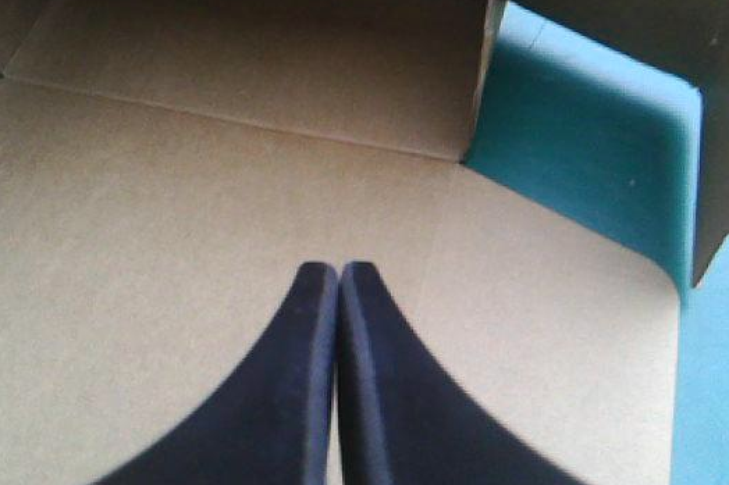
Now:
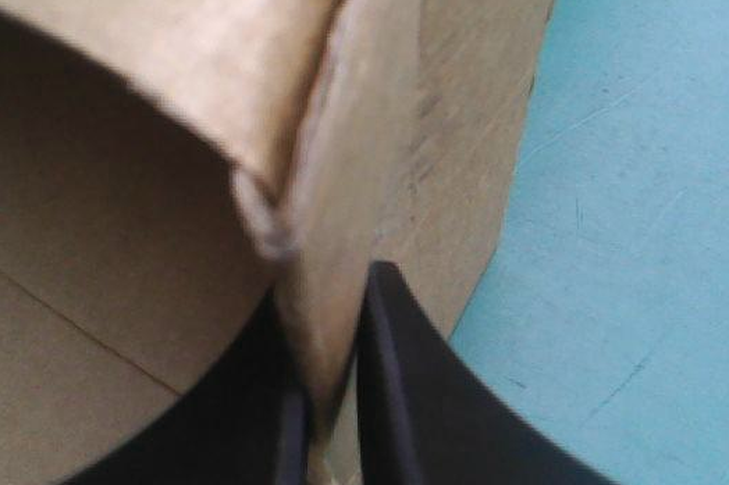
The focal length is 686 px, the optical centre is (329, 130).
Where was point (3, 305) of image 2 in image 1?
[153, 121]
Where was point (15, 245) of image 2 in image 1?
[144, 90]
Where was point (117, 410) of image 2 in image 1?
[256, 139]
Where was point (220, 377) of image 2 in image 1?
on the gripper
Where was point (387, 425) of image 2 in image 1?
on the gripper
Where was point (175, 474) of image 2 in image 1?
on the gripper
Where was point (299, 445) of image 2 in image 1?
on the gripper
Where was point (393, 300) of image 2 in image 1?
on the gripper
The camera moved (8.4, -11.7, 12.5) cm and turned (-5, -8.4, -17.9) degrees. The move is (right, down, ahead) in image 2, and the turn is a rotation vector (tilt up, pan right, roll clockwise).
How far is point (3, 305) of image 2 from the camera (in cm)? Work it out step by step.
Match in image 1: (153, 121)
Lens distortion: small
Without the rotation = (153, 121) rotated by (5, 8.4, 17.9) degrees = (275, 25)
Shift in y = 25 − 305 = -280 px
Pixels from centre = 25 − 130 = -105 px
Depth = (focal length × move down − pixels from centre × move ahead) ÷ shift = (686 × (-11.7) − (-105) × 12.5) ÷ (-280) = (-8026.2 − (-1312.5)) ÷ (-280) = -6713.7 ÷ (-280) = 24.0 cm
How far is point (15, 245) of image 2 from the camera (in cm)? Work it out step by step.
Match in image 1: (144, 90)
Lens distortion: small
Without the rotation = (144, 90) rotated by (5, 8.4, 17.9) degrees = (275, -7)
Shift in x = 275 − 15 = 260 px
Pixels from centre = 275 − 329 = -54 px
Depth = (focal length × move right − pixels from centre × move ahead) ÷ shift = (686 × 8.4 − (-54) × 12.5) ÷ 260 = (5762.4 − (-675)) ÷ 260 = 6437.4 ÷ 260 = 24.8 cm
